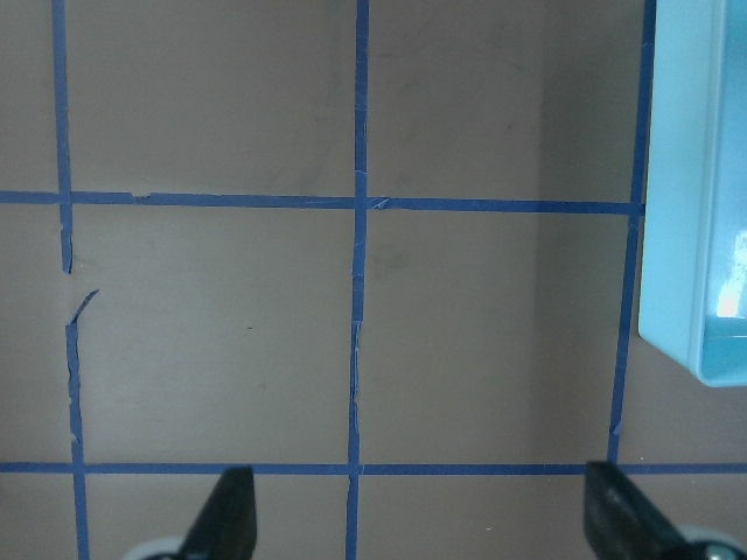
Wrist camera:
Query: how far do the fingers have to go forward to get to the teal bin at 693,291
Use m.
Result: That'd be 0.244 metres.
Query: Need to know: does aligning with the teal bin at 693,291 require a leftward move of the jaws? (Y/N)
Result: N
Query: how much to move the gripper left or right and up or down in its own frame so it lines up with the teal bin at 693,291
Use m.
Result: Go 0.222 metres to the right and 0.023 metres up.
